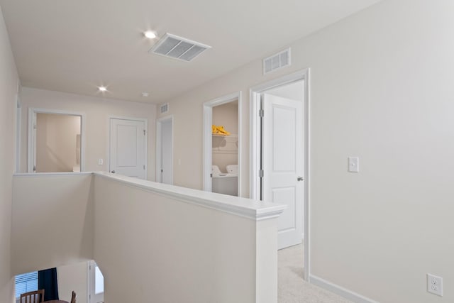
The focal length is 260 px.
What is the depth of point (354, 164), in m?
2.19
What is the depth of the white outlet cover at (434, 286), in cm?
172.3
